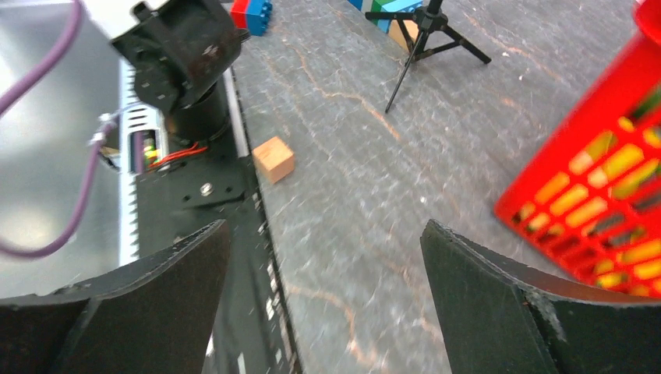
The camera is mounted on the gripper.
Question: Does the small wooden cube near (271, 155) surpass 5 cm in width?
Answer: No.

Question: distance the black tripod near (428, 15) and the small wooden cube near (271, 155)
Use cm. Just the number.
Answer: 25.5

